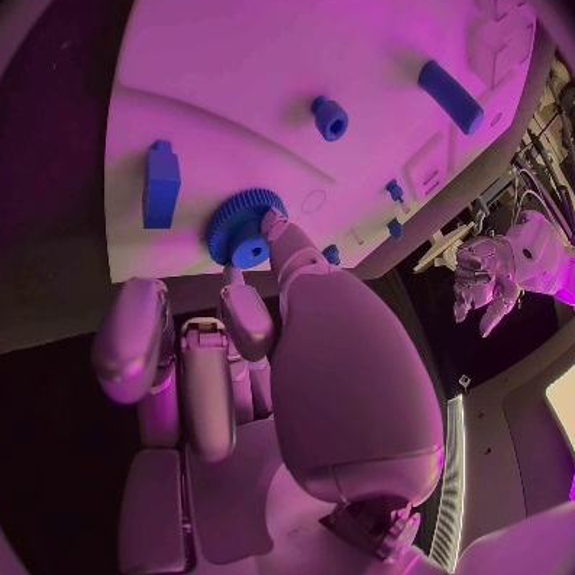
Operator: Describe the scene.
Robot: A robot hand with jointed fingers reaches toward a pale panel under pinkish-purple light, with its thumb at a toothed wheel. Several other blue parts, including a rectangular block and a cylinder, are spread over the panel. Another robot hand is on the right, with cables and clutter behind it.
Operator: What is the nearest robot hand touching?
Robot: A blue gear
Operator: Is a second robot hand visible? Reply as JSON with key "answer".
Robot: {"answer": "yes"}
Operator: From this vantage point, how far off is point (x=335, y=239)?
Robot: ~23.9 cm
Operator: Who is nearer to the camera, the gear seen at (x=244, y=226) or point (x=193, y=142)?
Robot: point (x=193, y=142)
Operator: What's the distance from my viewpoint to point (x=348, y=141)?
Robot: ~10.4 cm
